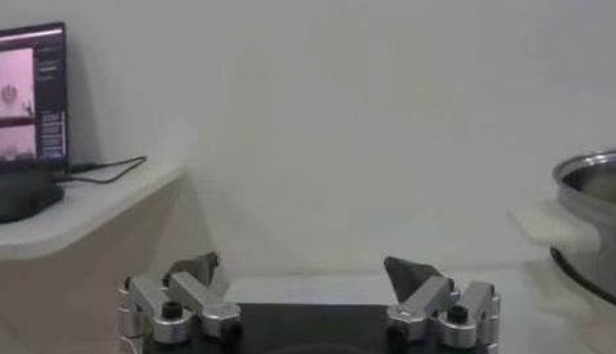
Give me the depth of pixel (481, 234).
a. 46 centimetres
b. 70 centimetres
b.
how far between pixel (365, 267) and pixel (254, 142)
a. 27 centimetres
b. 15 centimetres
a.
In this image, is pixel (365, 267) over 40 centimetres away from the camera?
a. Yes
b. No
a.
Tell me the distance between the camera and pixel (254, 142).
a. 134 centimetres
b. 71 centimetres
c. 482 centimetres
d. 255 centimetres
b.
If you measured straight from pixel (324, 242) to pixel (225, 124) with a ruler, what would you get?
a. 44 centimetres
b. 25 centimetres
c. 15 centimetres
b.
Checking: how far is pixel (90, 51) from pixel (481, 234)?
a. 71 centimetres
b. 45 centimetres
c. 28 centimetres
a.
Pixel (225, 124) is how far from the camera?
a. 40 centimetres
b. 71 centimetres
b.
please estimate depth for pixel (324, 242)
a. 51 centimetres
b. 146 centimetres
c. 73 centimetres
d. 103 centimetres
c.
